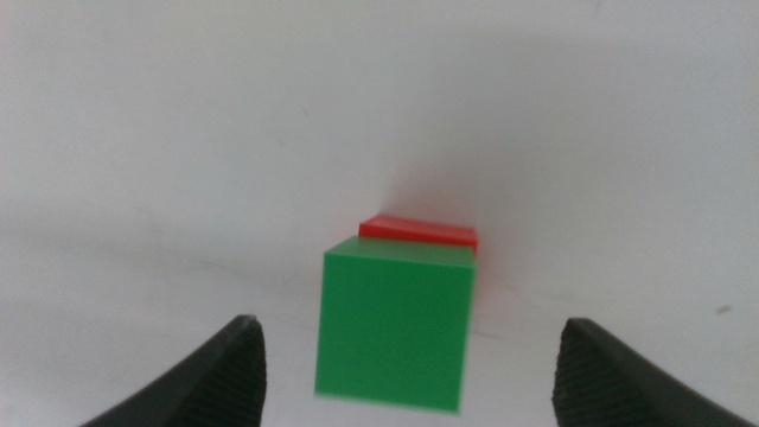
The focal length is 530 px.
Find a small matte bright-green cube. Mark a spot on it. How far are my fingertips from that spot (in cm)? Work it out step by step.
Where the fingertips would meet: pixel (404, 361), depth ≈ 11.9 cm
Small matte bright-green cube: pixel (396, 282), depth ≈ 16.1 cm
Ahead = object depth − fingertip depth = 16.1 − 11.9 = 4.2 cm
Right of the fingertips ≈ 0.0 cm
Down from the fingertips ≈ -1.2 cm
Total distance = √(ahead² + right² + down²) = √(4.2² + 0.0² + (-1.2)²) = 4.4 cm
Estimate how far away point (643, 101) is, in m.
0.24
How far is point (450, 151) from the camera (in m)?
0.25
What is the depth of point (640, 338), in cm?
24.7
